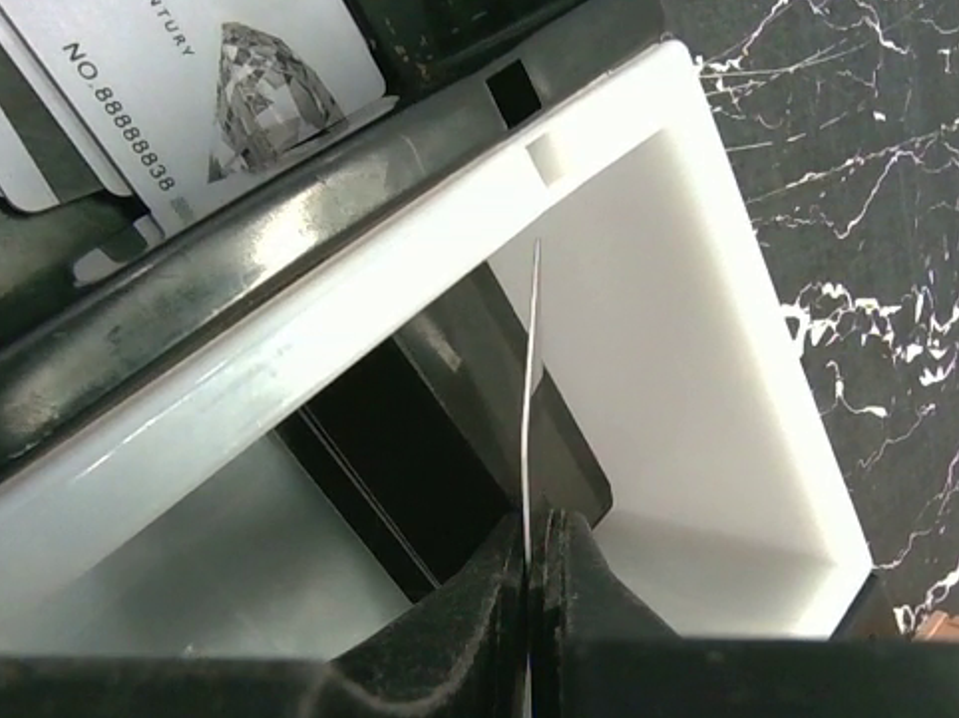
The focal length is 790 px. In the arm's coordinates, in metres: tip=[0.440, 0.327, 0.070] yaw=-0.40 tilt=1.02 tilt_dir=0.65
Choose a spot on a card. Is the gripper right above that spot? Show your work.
Card: pixel (203, 64)
Going straight down, the gripper lands at: (422, 499)
Error right in the image ≈ -0.051 m
Error up in the image ≈ 0.082 m
Image right, in the arm's axes = (cos(yaw), sin(yaw)) = (cos(-0.40), sin(-0.40)) = (0.921, -0.389)
Image up, in the arm's axes = (-sin(yaw), cos(yaw)) = (0.389, 0.921)
Move = error right × image right + error up × image up = -0.051 × (0.921, -0.389) + 0.082 × (0.389, 0.921) = (-0.015, 0.095) m
Goal = tip + move = (0.440, 0.327) + (-0.015, 0.095) = (0.425, 0.422) m
Length of the move = √((-0.015)² + 0.095²) = 0.096 m
Lined up (within 0.02 m)? 0.096 ≥ 0.02, so no
